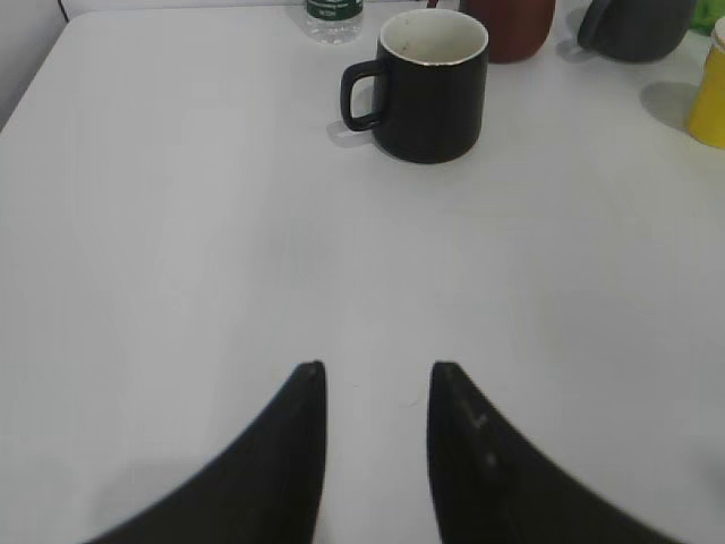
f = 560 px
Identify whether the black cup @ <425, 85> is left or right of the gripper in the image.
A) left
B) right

B

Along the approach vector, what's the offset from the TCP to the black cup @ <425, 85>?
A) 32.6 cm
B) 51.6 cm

A

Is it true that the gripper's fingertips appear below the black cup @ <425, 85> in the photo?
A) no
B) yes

B

